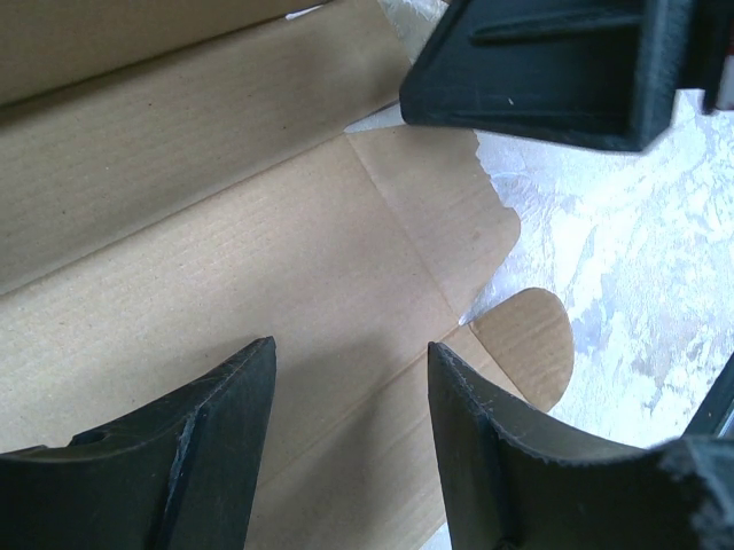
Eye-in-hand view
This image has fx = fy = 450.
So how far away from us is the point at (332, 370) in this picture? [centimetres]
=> roughly 16.1 cm
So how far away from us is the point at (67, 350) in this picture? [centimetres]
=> roughly 13.1 cm
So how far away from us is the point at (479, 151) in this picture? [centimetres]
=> roughly 20.2 cm
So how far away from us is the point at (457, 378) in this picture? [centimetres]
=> roughly 10.7 cm
